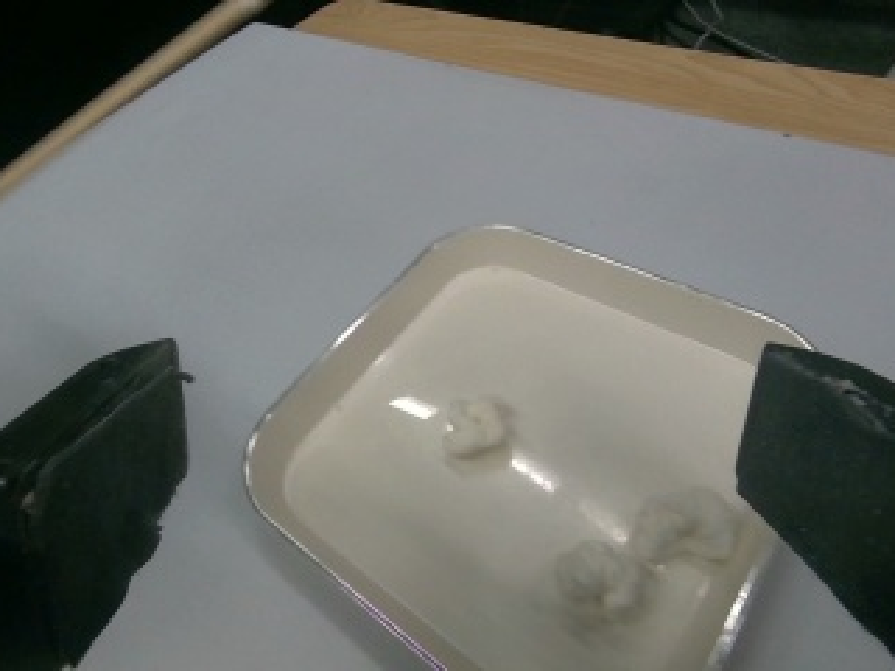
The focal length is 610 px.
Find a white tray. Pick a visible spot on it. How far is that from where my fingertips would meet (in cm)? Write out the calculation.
Where the fingertips would meet: at (447, 370), depth ≈ 11.2 cm
White tray: at (521, 322), depth ≈ 24.0 cm
Ahead = object depth - fingertip depth = 24.0 - 11.2 = 12.8 cm
Right of the fingertips ≈ 3.9 cm
Down from the fingertips ≈ -1.1 cm
Distance = sqrt(ahead^2 + right^2 + down^2) = sqrt(12.8^2 + 3.9^2 + (-1.1)^2) = 13.4 cm
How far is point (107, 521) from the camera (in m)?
0.069
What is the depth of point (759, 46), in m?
1.411
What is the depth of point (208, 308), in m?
0.285
